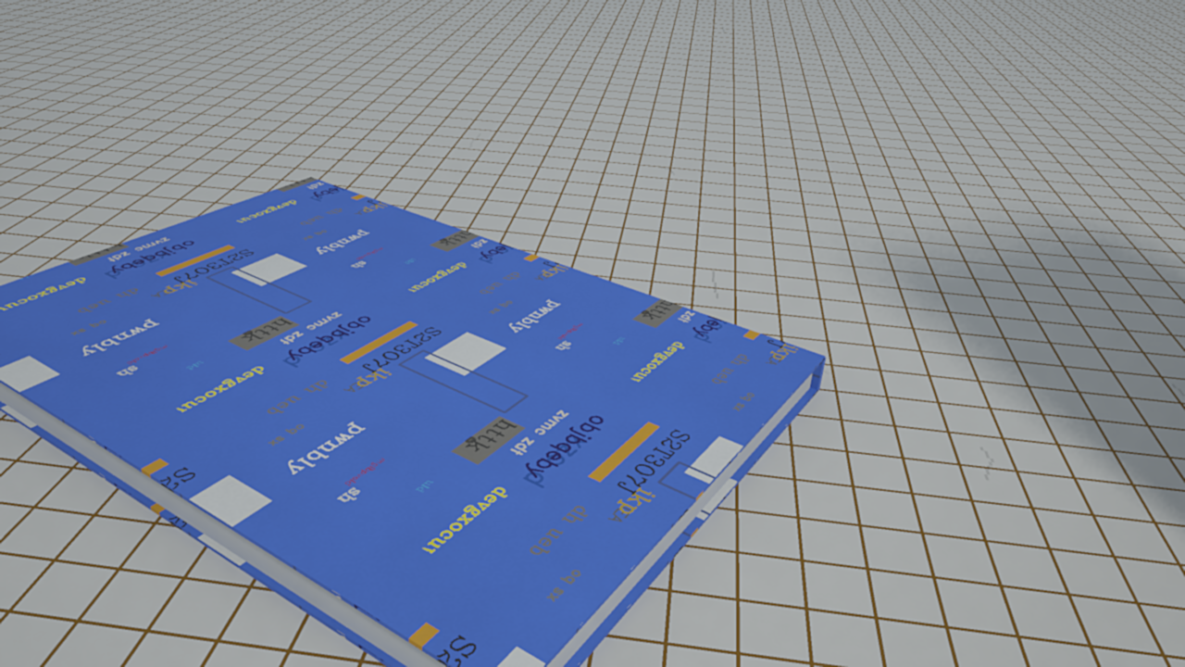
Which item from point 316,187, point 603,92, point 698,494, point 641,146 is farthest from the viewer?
point 603,92

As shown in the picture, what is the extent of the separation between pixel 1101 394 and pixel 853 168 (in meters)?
0.17

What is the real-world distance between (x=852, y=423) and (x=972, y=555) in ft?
0.16

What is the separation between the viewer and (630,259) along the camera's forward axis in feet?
1.03

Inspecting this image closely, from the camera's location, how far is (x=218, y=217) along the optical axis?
300 mm

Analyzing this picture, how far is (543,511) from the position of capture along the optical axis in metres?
0.19

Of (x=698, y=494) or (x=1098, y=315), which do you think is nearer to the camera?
(x=698, y=494)

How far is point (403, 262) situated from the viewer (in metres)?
0.28

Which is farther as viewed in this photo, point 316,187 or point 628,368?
point 316,187

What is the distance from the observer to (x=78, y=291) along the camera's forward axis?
25.4cm

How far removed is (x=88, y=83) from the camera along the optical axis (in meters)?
0.45

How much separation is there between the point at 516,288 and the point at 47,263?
150 millimetres

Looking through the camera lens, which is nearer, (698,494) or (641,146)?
(698,494)

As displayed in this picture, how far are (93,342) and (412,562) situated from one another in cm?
11.6

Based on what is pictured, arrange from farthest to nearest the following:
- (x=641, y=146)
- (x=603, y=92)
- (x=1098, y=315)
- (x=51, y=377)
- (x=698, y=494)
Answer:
(x=603, y=92)
(x=641, y=146)
(x=1098, y=315)
(x=51, y=377)
(x=698, y=494)

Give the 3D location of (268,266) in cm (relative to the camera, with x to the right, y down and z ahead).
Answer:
(-9.5, -2.0, 27.2)

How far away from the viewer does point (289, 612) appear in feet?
0.57

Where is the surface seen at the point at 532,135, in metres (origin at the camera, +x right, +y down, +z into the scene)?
(-0.027, -0.089, 0.419)

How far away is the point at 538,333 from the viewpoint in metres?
0.25

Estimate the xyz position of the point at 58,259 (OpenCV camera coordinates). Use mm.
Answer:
(-167, -23, 293)

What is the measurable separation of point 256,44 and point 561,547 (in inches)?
17.81

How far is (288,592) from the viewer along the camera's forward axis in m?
0.18

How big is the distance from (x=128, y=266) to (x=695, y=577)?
18.6 centimetres
